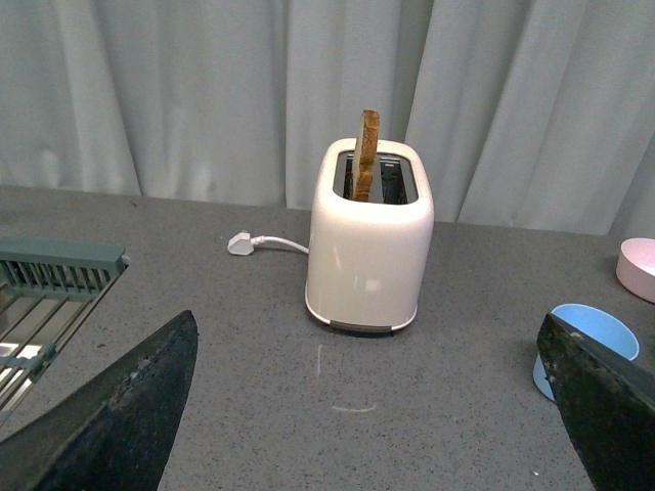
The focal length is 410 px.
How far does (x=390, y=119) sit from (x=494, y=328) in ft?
1.141

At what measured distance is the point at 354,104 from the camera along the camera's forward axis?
2.036 ft

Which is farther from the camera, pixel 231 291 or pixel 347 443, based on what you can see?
pixel 231 291

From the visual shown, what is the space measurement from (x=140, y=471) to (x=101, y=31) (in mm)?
705

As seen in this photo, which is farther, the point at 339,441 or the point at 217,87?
the point at 217,87

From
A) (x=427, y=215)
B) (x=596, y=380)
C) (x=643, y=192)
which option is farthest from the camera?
(x=643, y=192)

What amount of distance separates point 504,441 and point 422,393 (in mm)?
85

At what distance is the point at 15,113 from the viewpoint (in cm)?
68.5

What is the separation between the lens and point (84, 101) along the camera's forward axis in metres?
0.654

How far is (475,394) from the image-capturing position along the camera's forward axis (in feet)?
1.385

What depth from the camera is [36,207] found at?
70.5cm

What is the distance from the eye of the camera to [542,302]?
55.6 cm

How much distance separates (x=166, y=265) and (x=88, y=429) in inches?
21.85

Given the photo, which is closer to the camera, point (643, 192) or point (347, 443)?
point (347, 443)

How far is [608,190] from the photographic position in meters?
0.668

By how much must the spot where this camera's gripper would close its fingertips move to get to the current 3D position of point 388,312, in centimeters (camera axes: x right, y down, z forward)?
(5.8, 5.0, 35.7)

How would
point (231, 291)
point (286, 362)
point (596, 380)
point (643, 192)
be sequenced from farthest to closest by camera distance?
point (643, 192) > point (231, 291) > point (286, 362) > point (596, 380)

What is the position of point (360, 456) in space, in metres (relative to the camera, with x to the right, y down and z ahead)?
(0.030, 0.182, 0.360)

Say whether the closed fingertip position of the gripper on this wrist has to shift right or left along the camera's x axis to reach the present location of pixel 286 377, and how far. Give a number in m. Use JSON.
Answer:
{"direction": "left", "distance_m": 0.053}

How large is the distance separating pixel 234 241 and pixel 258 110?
217mm

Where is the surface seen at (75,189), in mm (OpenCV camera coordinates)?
(-476, -117, 766)

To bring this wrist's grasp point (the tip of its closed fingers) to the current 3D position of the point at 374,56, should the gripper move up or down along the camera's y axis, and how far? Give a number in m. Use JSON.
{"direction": "up", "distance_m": 0.297}

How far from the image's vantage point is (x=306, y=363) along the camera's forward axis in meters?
0.444

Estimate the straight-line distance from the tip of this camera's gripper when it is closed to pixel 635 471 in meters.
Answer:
0.057

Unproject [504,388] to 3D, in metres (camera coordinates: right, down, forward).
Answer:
(0.187, 0.145, 0.430)

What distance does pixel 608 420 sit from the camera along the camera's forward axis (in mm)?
77

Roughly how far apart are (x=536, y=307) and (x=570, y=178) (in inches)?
9.87
